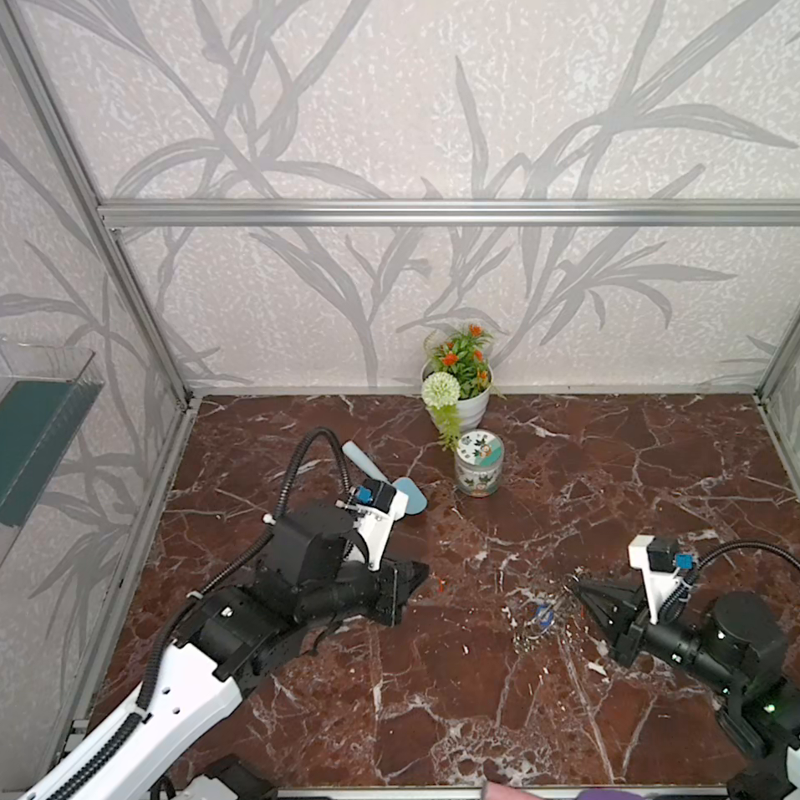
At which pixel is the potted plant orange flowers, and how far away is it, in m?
(457, 377), 1.065 m
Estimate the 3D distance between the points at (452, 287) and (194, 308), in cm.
47.4
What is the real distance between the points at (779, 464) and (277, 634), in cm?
98.0
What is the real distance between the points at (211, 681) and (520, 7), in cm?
85.0
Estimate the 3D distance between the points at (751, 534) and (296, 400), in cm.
87.5
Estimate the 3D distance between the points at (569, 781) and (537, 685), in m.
0.125
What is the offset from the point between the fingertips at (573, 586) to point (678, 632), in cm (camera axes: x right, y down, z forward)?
9.9, 3.2, -8.1
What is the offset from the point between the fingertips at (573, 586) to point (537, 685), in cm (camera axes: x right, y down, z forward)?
-3.0, 16.4, 10.9
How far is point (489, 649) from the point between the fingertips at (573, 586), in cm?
21.2
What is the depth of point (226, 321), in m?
1.155
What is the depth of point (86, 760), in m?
0.432
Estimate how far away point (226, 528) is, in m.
1.040
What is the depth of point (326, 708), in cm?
85.0
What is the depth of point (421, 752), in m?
0.813
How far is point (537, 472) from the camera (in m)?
1.121
